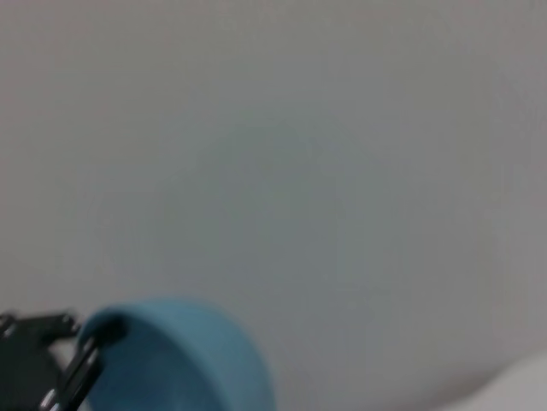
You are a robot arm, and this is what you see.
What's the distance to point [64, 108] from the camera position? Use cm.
roughly 55.4 centimetres
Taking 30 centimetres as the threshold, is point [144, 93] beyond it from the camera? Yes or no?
yes
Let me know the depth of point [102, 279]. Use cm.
roughly 59.1 centimetres
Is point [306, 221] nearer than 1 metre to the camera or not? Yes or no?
yes
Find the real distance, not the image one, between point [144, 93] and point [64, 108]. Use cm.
roughly 9.2 centimetres
